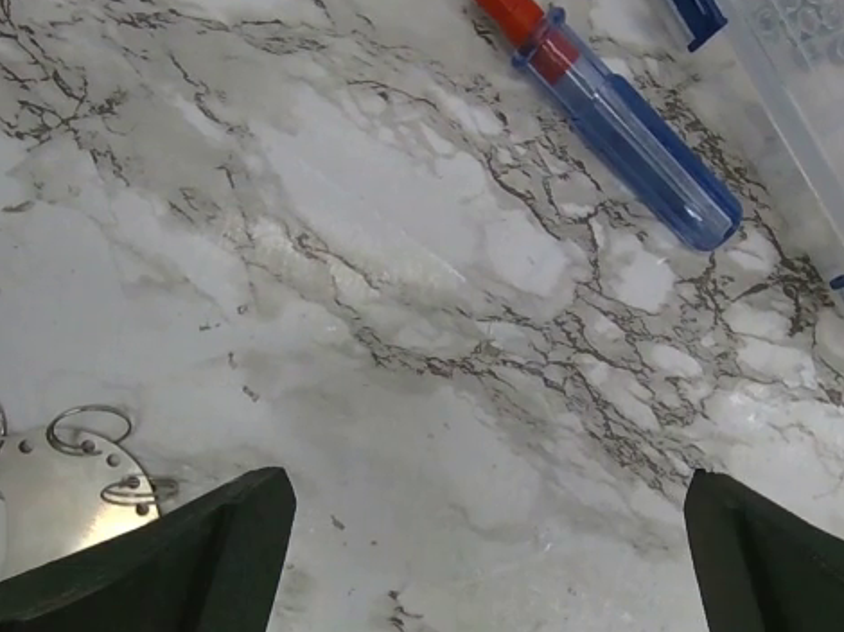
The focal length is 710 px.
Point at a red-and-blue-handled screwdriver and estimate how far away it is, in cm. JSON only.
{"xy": [607, 106], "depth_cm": 23.3}
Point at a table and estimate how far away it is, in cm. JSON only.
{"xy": [300, 228], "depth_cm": 23.6}
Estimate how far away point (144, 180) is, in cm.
22.7
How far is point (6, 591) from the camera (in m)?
0.082
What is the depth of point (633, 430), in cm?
26.3
